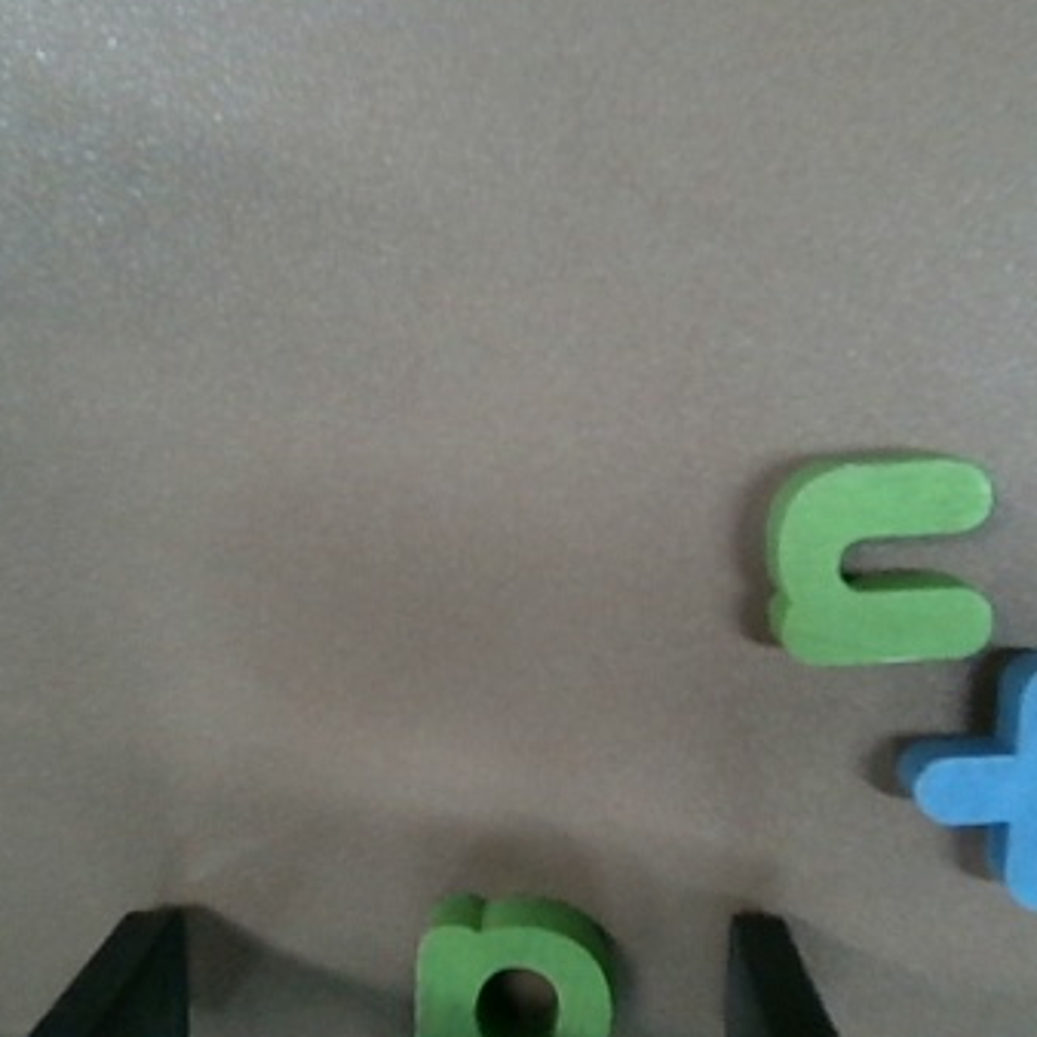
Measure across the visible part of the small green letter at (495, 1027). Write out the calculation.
Physical size ≈ 2.3 cm
Edge pixels: (415, 1027), (609, 1027)
Size in the image = 609 - 415 = 194 px
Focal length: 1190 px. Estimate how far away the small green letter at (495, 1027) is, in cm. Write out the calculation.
Depth = focal length × physical size / size in the image = 1190 × 2.3 / 194 = 14.1 cm
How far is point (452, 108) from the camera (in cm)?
13.2
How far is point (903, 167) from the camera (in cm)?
13.2
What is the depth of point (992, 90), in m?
0.13
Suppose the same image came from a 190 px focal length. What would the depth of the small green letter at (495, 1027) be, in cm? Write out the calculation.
Depth = focal length × physical size / size in the image = 190 × 2.3 / 194 = 2.3 cm
